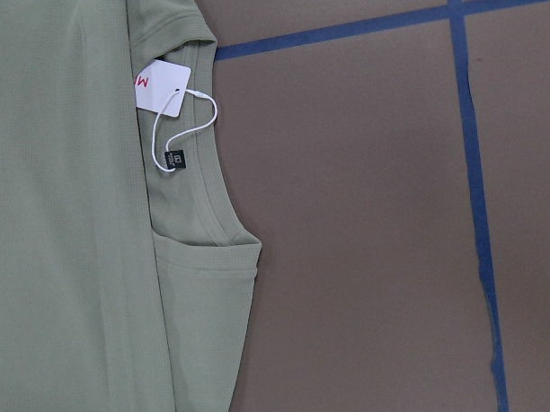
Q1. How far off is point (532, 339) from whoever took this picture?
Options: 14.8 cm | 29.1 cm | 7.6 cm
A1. 29.1 cm

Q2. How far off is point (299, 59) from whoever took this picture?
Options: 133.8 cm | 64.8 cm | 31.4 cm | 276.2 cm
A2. 31.4 cm

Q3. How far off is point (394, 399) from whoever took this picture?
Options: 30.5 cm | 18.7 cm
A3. 30.5 cm

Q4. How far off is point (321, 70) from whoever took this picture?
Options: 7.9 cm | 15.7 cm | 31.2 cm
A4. 31.2 cm

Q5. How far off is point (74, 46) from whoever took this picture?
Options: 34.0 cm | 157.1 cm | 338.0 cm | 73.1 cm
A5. 34.0 cm

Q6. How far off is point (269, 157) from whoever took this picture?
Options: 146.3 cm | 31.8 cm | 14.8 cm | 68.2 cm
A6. 31.8 cm

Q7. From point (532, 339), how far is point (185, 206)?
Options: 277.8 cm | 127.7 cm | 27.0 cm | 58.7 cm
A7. 27.0 cm

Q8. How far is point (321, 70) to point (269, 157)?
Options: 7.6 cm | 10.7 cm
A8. 7.6 cm

